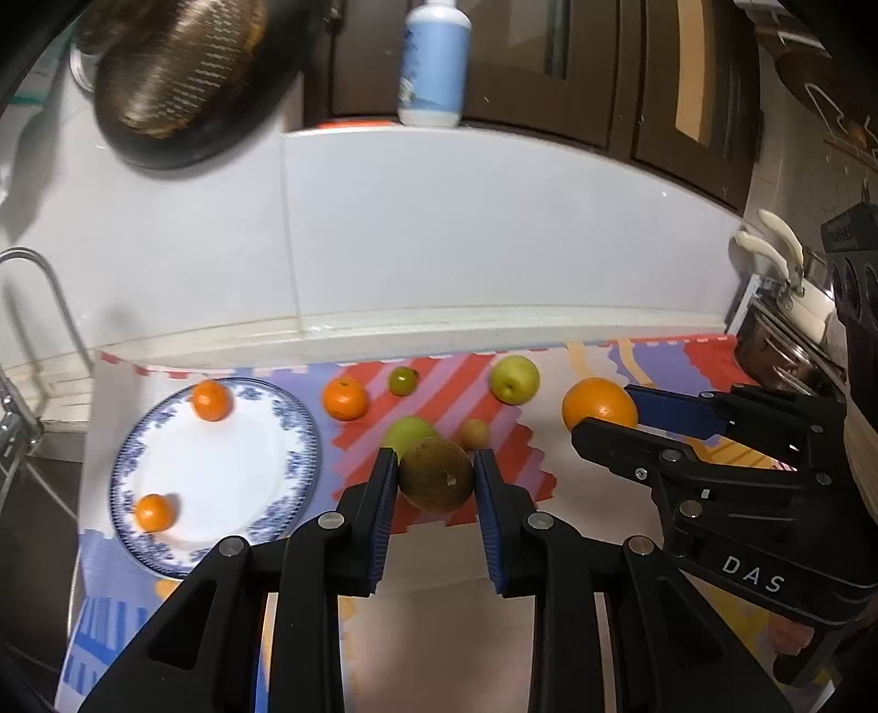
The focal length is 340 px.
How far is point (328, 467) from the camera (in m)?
0.27
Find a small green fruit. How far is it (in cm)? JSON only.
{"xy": [404, 377], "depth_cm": 32.7}
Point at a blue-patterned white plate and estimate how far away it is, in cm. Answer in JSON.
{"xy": [242, 474], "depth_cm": 24.5}
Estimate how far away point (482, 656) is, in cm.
15.4
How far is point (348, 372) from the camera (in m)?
0.35
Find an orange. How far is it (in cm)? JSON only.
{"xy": [596, 397], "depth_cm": 14.2}
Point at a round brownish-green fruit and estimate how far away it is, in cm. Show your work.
Location: (434, 469)
Edge pixels: (436, 436), (436, 512)
Apparent span = 512 - 436 = 76 px
Physical span: about 2.7 cm
Distance from the camera = focal length * physical span / apparent span = 340 * 2.7 / 76 = 12.1 cm
